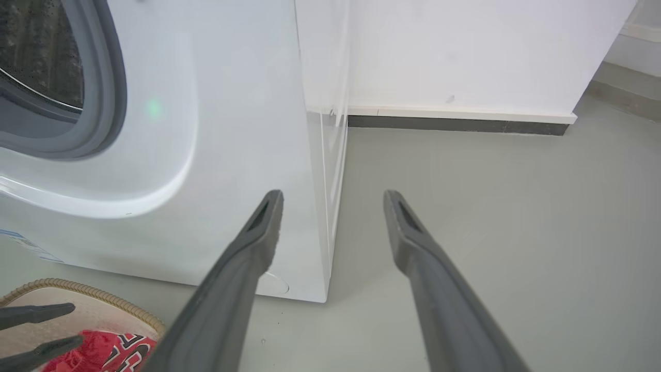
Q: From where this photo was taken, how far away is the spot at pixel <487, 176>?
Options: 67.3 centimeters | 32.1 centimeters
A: 67.3 centimeters
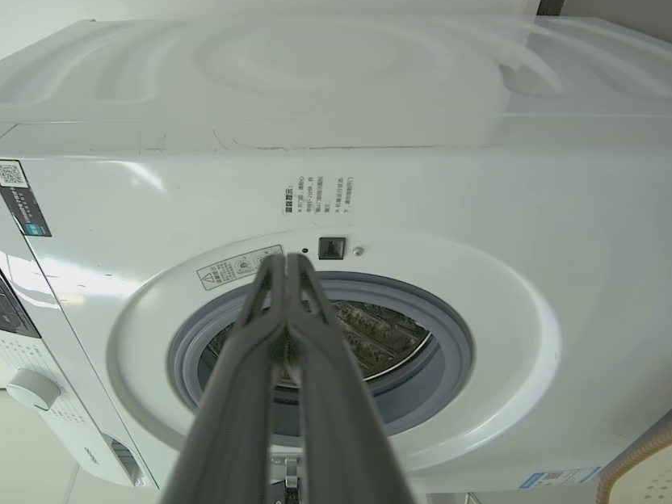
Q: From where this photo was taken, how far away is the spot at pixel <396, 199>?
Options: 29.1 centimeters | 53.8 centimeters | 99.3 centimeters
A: 29.1 centimeters
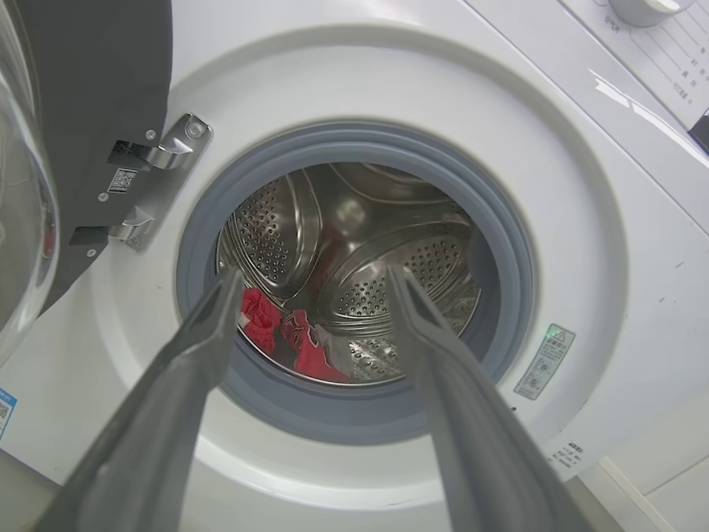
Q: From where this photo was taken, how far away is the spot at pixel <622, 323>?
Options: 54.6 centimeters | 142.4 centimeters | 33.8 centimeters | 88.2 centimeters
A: 33.8 centimeters
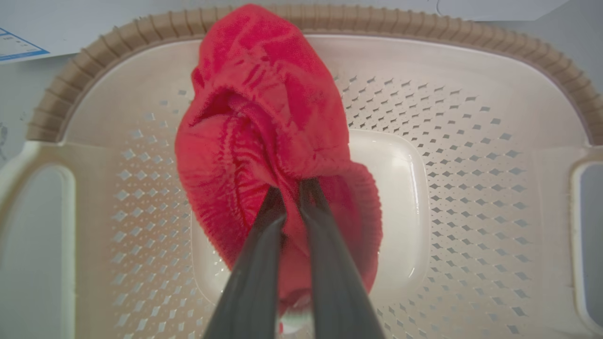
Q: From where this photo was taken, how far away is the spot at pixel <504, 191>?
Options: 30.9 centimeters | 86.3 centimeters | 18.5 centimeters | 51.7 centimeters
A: 18.5 centimeters
